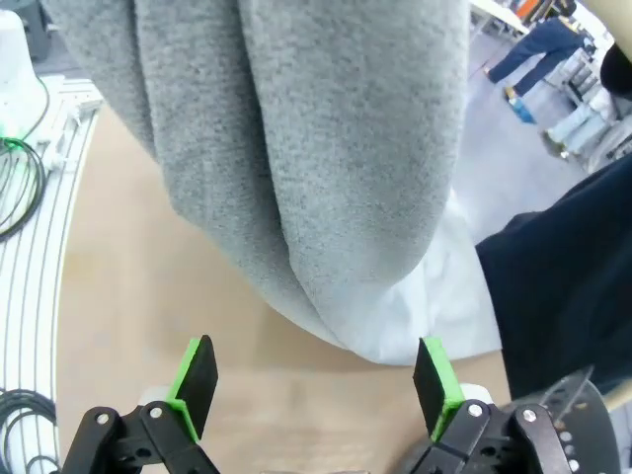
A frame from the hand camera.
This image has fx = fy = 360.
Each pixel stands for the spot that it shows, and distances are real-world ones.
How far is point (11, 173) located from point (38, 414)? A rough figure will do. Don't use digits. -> forty-three centimetres
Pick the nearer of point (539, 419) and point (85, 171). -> point (539, 419)
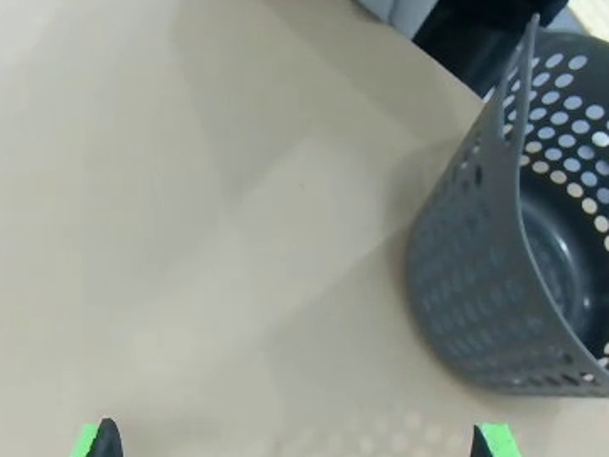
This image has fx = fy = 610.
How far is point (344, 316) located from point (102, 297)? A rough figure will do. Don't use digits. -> nineteen centimetres
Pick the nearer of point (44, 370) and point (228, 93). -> point (44, 370)
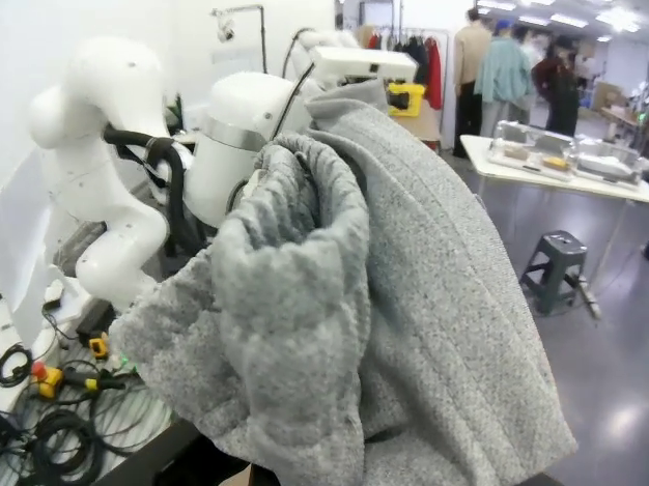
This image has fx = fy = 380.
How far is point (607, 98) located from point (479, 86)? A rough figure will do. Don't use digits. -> two hundred seventy-three centimetres
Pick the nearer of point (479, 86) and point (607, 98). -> point (479, 86)
